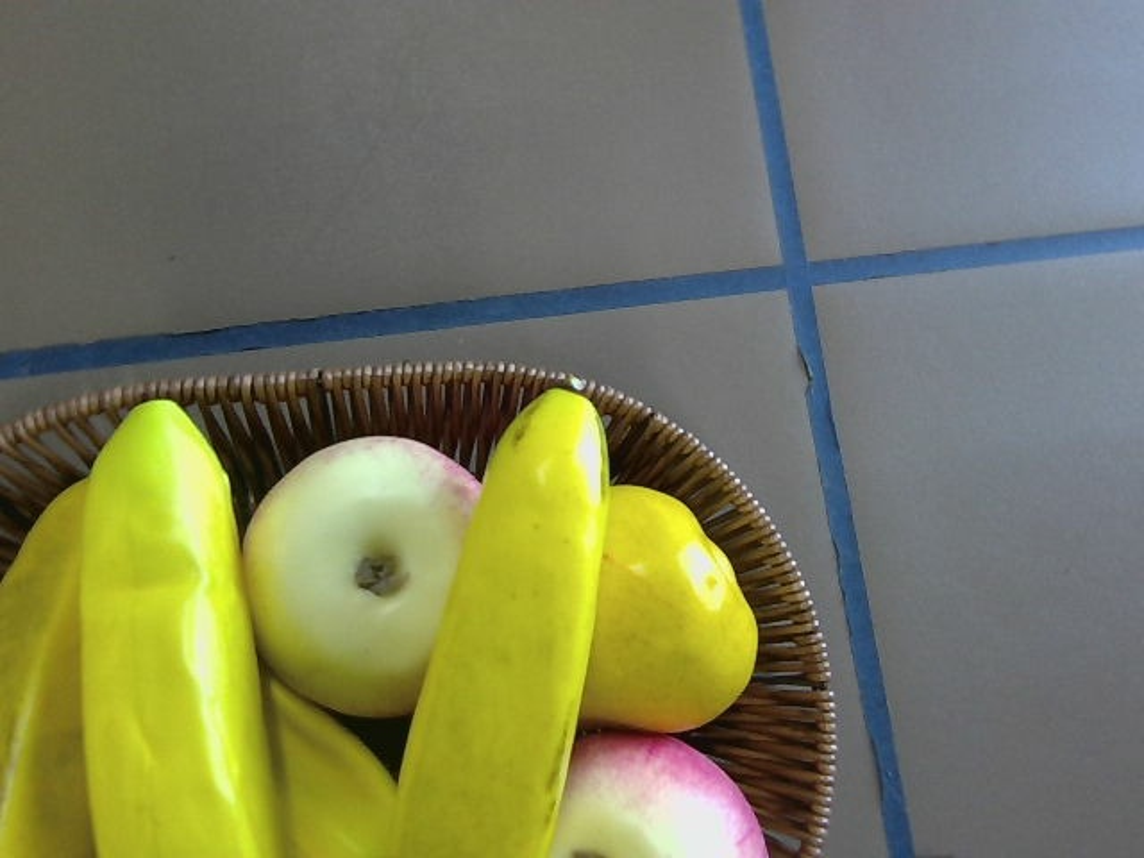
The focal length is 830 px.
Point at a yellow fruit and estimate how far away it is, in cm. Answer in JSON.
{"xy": [669, 606], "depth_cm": 22.6}
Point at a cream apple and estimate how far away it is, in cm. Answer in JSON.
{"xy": [358, 571], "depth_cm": 22.4}
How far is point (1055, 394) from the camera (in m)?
0.342
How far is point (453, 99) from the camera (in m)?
0.323
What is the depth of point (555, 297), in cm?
31.8
